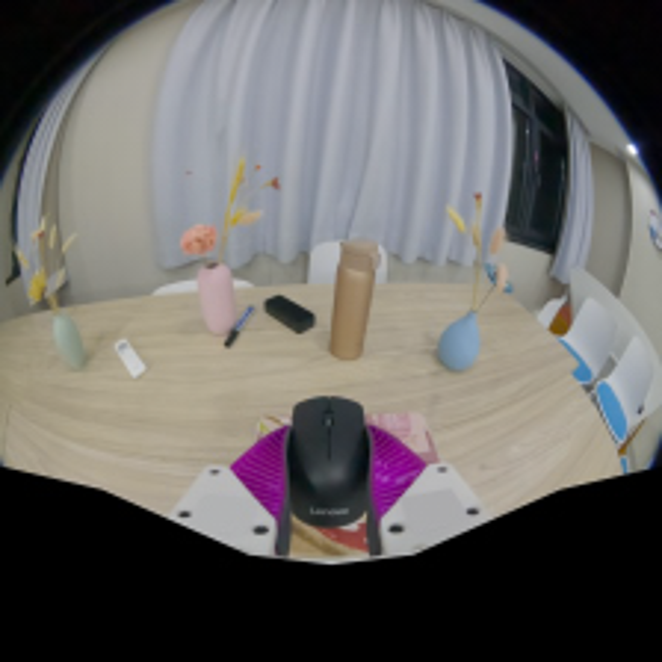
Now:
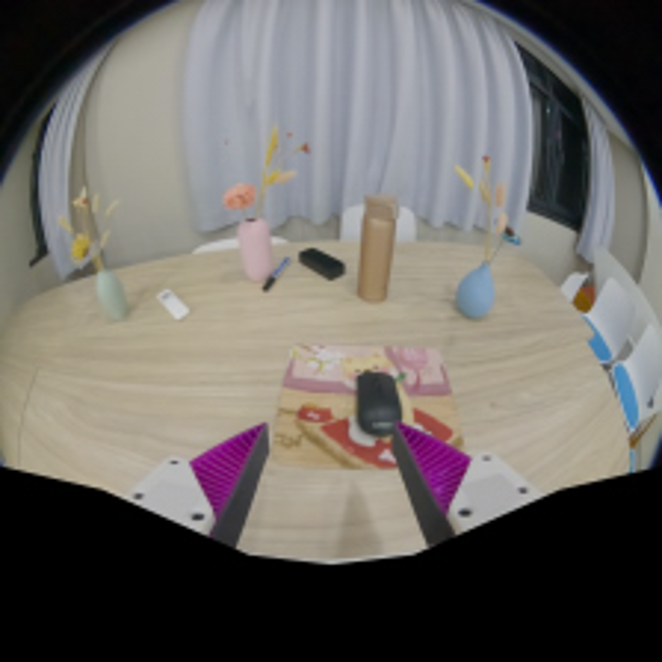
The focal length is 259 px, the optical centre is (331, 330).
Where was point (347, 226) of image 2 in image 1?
[315, 265]
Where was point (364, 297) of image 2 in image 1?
[338, 354]
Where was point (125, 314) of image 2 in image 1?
[83, 364]
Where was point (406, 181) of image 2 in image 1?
[378, 216]
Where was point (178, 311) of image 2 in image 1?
[135, 367]
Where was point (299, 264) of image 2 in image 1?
[265, 314]
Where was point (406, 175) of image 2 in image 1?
[378, 210]
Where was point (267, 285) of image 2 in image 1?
[229, 340]
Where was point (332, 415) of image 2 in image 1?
hidden
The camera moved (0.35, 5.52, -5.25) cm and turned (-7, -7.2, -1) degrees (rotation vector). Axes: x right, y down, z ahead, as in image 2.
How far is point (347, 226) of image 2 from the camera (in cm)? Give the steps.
In image 1: (315, 265)
Lens distortion: small
With the camera's turn undone = (315, 265) rotated by (7, 7.2, 1) degrees = (349, 230)
Disparity in y = 230 - 226 = 4 px, too small to triangulate
Estimated depth: about 102.0 cm
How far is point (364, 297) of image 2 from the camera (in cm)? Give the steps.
In image 1: (338, 354)
Lens distortion: small
With the camera's turn undone = (338, 354) rotated by (7, 7.2, 1) degrees = (371, 323)
Disparity in y = 323 - 297 = 26 px
Pixels from centre = 323 - 330 = -7 px
Depth = (focal length * move down - pixels from centre * move ahead) / disparity = (259 * 5.52 - (-7) * (-5.25)) / 26 = (1429.68 - 36.75) / 26 = 1392.93 / 26 = 53.6 cm
